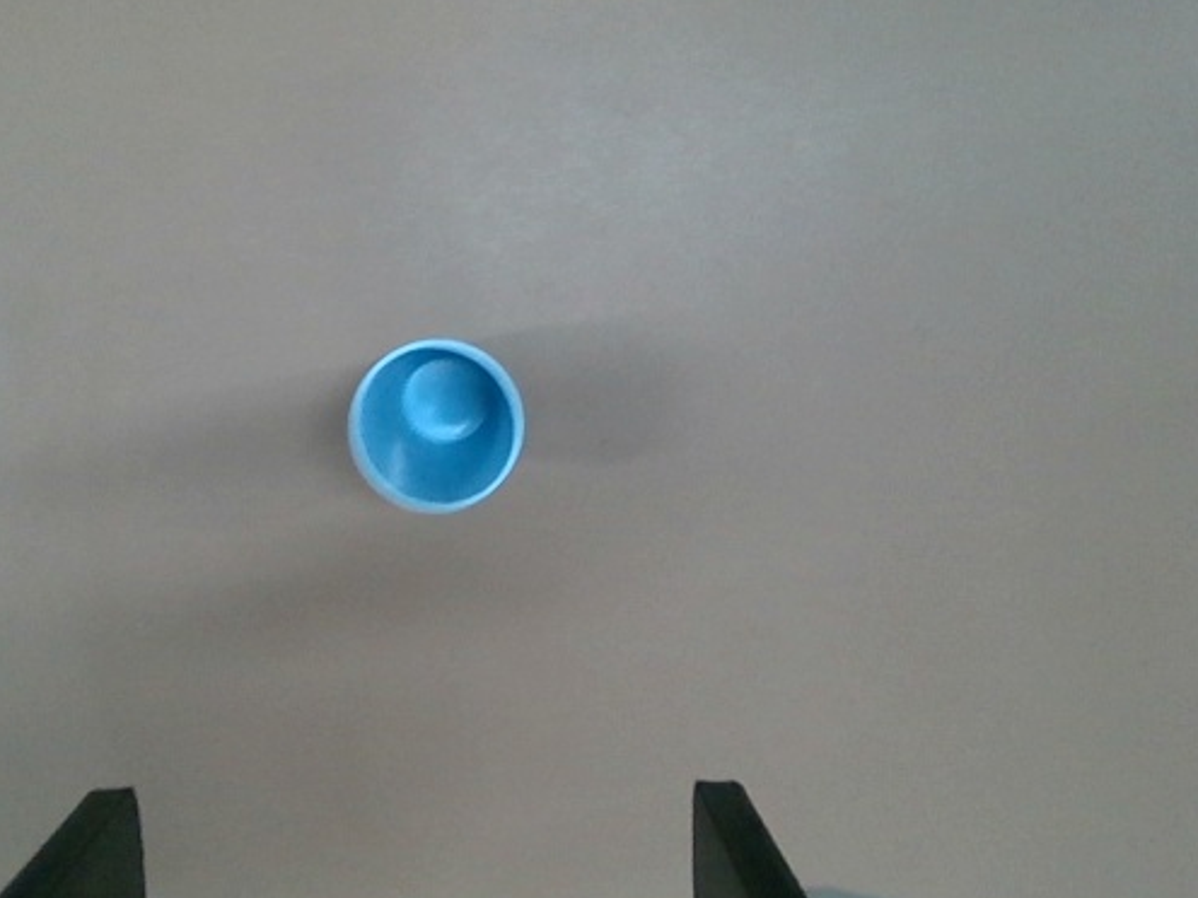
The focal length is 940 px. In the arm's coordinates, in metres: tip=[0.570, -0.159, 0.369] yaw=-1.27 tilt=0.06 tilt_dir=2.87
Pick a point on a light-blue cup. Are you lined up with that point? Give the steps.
Light-blue cup: pixel (438, 421)
Spot straight below the gripper: (471, 477)
Error right in the image ≈ -0.020 m
Error up in the image ≈ 0.021 m
Image right, in the arm's axes = (cos(yaw), sin(yaw)) = (cos(-1.27), sin(-1.27)) = (0.296, -0.955)
Image up, in the arm's axes = (-sin(yaw), cos(yaw)) = (0.955, 0.296)
Move = error right * image right + error up * image up = -0.020 * (0.296, -0.955) + 0.021 * (0.955, 0.296) = (0.014, 0.025) m
New position = tip + move = (0.570, -0.159) + (0.014, 0.025) = (0.584, -0.134) m
Distance to move = sqrt(0.014^2 + 0.025^2) = 0.029 m
Lined up (within 0.02 m)? 0.029 >= 0.02, so no
